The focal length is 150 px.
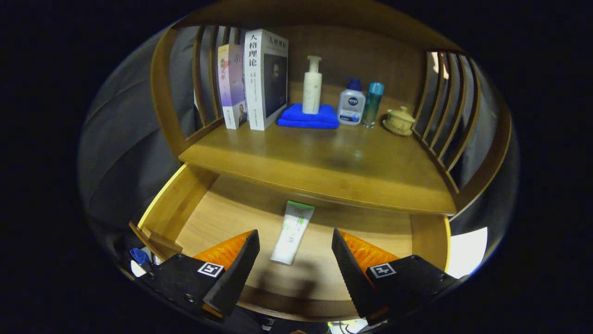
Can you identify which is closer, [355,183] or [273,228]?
[355,183]

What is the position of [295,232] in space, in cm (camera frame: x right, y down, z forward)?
(-0.8, 11.6, 24.2)

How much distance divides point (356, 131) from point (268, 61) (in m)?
0.262

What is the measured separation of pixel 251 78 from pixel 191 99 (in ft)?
2.072

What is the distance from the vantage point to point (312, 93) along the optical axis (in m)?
0.315

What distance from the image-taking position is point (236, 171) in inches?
8.27

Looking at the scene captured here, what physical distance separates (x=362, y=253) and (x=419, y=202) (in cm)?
15.0

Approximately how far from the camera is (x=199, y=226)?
245 millimetres

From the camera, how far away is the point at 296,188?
0.191m

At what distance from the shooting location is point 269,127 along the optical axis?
0.315 meters

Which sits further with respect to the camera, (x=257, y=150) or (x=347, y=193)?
(x=257, y=150)

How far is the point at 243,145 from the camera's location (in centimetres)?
26.2

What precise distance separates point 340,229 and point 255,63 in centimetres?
38.5

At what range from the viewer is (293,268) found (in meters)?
0.204

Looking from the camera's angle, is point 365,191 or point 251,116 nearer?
point 365,191

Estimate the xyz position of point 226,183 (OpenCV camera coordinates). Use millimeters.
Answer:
(-178, 28, 335)

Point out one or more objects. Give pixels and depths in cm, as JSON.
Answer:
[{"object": "blue cloth", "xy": [308, 118], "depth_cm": 31.3}, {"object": "countertop", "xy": [324, 163], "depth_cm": 23.1}, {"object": "pump bottle", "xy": [313, 86], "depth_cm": 30.0}, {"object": "teal bottle", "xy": [372, 104], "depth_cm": 29.8}, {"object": "white tube", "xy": [292, 232], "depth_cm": 24.1}, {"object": "pulled-out drawer", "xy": [185, 203], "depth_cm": 24.3}]

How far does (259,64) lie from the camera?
195mm
